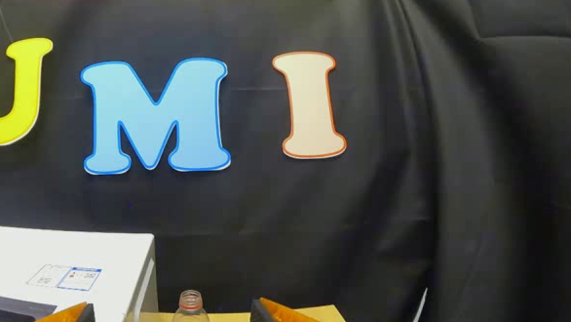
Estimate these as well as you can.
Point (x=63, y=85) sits 57.3 cm from the camera.
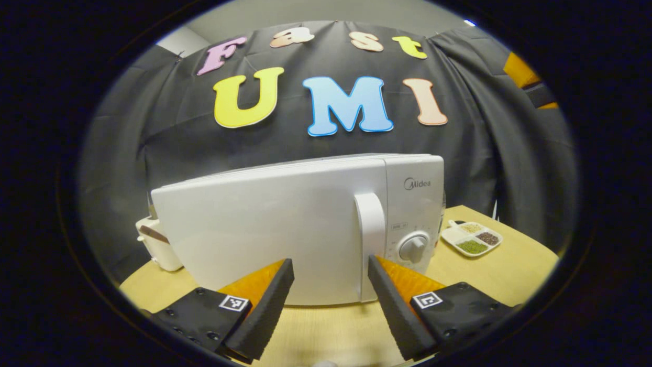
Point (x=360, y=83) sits 63.7 cm from the camera.
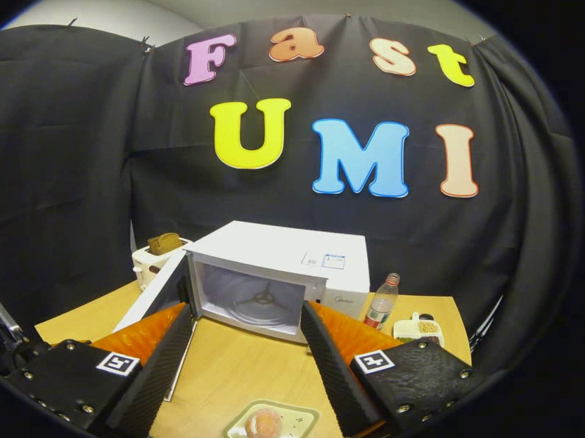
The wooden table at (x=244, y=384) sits 32.9 cm from the camera.
